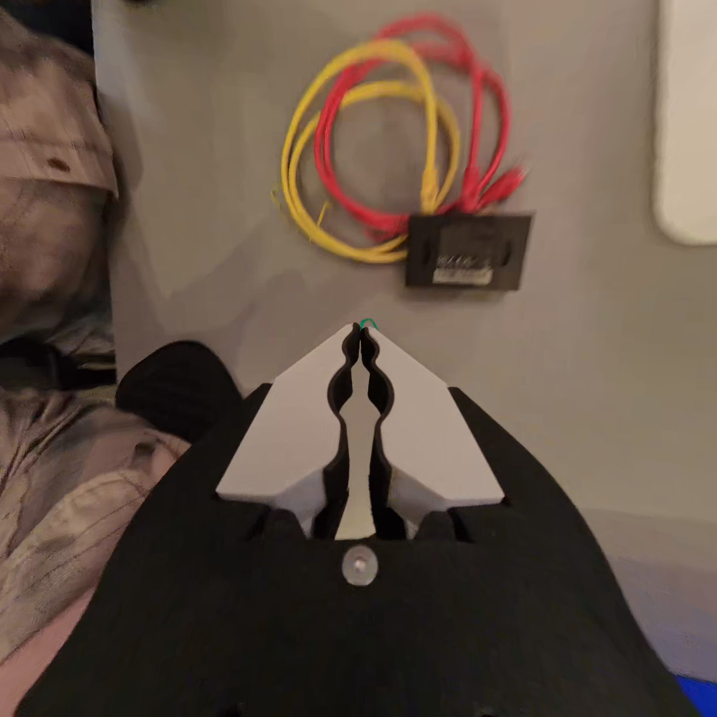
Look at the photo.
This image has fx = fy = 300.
Of the spot at pixel (x=609, y=261) and the spot at pixel (x=129, y=325), the camera is closer to the spot at pixel (x=609, y=261).
The spot at pixel (x=324, y=272) appears at a camera distance of 10.7 inches.
Measured from the camera, the spot at pixel (x=493, y=500) is 2.5 inches away.
The z-distance from the camera to the spot at pixel (x=176, y=292) is 11.9 inches.
The depth at the spot at pixel (x=381, y=707) is 1.4 inches.
The depth of the spot at pixel (x=619, y=465) is 9.1 inches.
